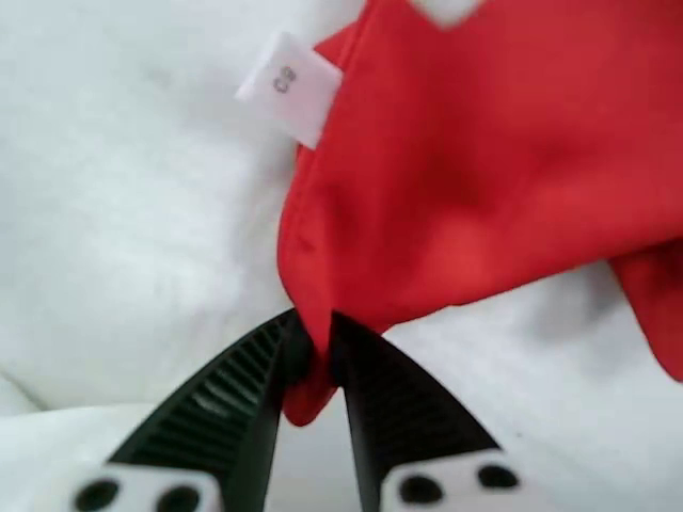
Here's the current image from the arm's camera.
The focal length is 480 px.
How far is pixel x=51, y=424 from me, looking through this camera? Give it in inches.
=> About 5 in from the camera.
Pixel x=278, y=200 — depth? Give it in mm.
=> I'd say 123 mm.
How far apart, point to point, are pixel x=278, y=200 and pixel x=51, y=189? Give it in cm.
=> They're about 6 cm apart.
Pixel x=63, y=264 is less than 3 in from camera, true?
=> No
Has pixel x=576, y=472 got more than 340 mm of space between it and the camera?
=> No
